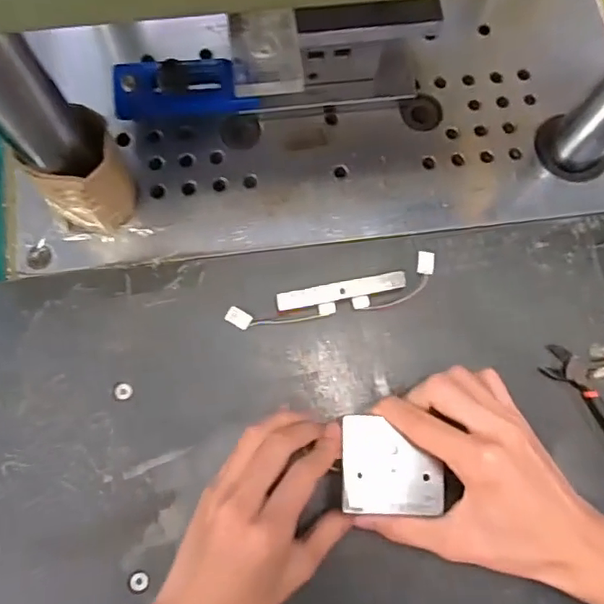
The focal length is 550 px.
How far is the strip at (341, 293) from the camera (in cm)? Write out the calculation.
Edge pixels: (234, 326), (435, 267)
Real size ≈ 15.9 cm
Size in pixels = √((435 - 234)² + (326 - 267)²) = 209 px
Depth = focal length × real size / size in pixels = 550 × 15.9 / 209 = 41.8 cm
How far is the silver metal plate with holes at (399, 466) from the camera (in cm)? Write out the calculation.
Edge pixels: (342, 467), (443, 467)
Real size ≈ 6.6 cm
Size in pixels = 443 - 342 = 101 px
Depth = focal length × real size / size in pixels = 550 × 6.6 / 101 = 35.9 cm
